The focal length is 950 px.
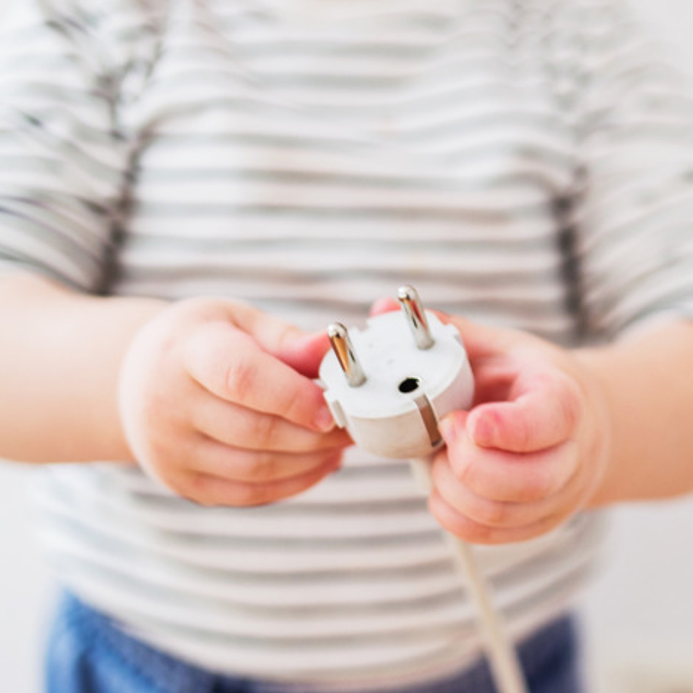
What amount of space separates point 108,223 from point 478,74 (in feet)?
0.64

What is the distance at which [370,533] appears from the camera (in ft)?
1.46

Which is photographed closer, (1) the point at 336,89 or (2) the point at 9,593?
(1) the point at 336,89

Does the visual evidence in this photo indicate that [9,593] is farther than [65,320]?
Yes

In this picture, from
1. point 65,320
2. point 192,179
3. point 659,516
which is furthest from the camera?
point 659,516

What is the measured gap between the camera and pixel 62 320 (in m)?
0.38

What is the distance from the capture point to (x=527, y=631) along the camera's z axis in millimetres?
490

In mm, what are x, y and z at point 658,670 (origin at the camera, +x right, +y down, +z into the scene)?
(220, 228, 649)

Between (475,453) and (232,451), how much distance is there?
83 mm

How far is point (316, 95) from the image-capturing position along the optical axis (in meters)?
0.48

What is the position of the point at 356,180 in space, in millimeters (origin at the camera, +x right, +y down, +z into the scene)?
(5, -78, 453)

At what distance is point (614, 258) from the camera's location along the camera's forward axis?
46 centimetres

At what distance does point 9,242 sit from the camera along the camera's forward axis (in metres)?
0.42

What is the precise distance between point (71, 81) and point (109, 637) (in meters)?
0.28

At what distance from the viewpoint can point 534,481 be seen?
28 centimetres

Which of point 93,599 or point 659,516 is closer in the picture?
point 93,599

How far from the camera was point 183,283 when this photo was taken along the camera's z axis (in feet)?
1.49

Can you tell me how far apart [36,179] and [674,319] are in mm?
291

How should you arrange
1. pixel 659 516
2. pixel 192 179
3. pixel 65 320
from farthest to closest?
pixel 659 516 → pixel 192 179 → pixel 65 320

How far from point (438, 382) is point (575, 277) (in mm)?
253

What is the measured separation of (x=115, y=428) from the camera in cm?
37

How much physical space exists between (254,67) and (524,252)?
16cm

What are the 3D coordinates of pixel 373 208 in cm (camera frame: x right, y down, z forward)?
(1, -6, 45)
